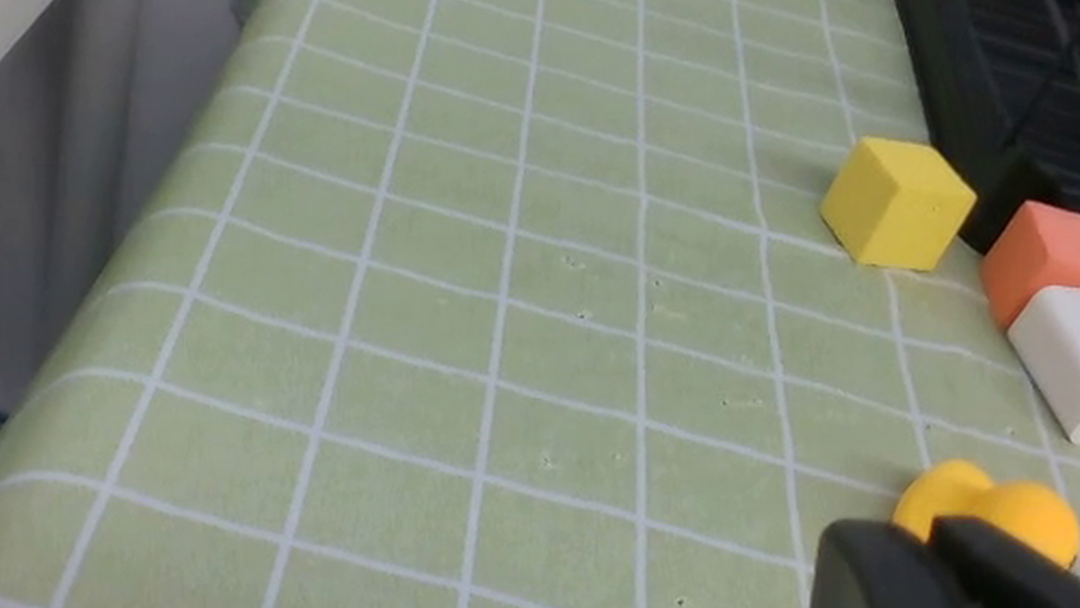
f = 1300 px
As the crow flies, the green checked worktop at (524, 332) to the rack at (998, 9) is 16in.
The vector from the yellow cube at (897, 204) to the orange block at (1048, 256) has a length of 2in.
